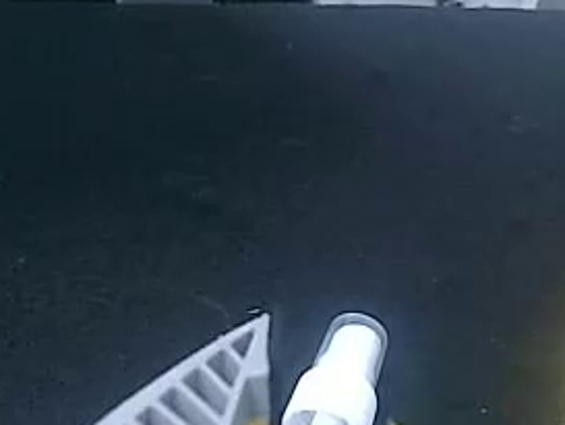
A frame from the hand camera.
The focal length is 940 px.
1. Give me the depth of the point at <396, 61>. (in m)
0.436m.
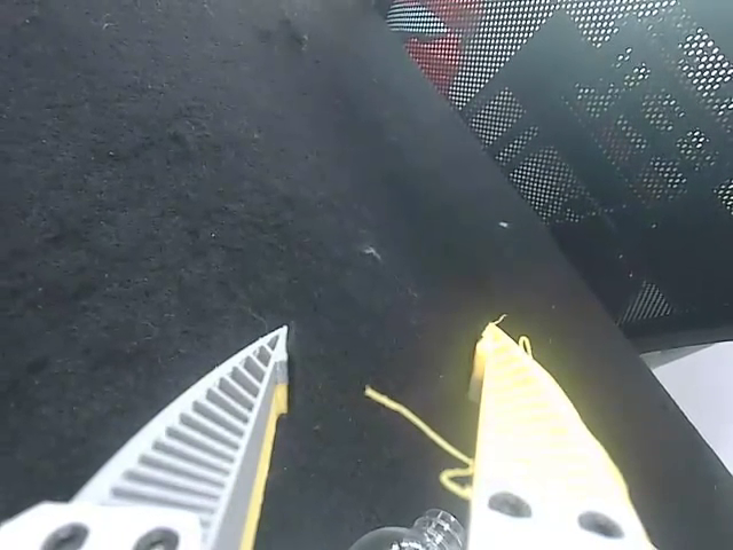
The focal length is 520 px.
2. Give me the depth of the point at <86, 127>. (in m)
0.228m.
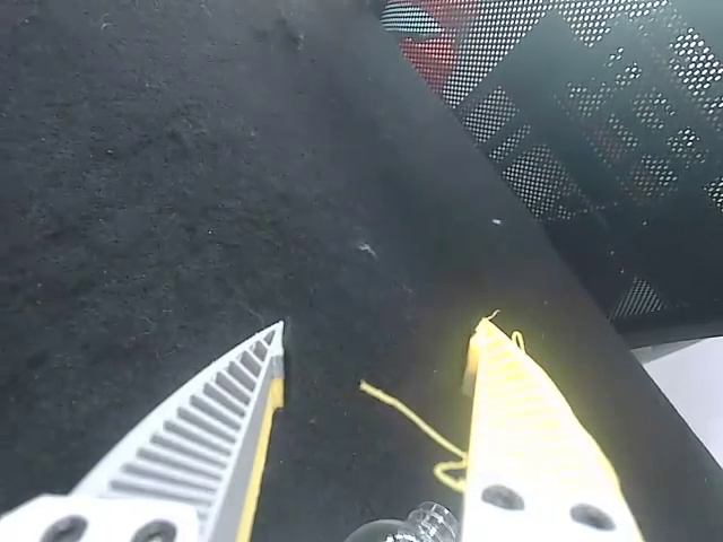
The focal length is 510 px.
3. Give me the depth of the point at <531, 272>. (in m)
0.392m.
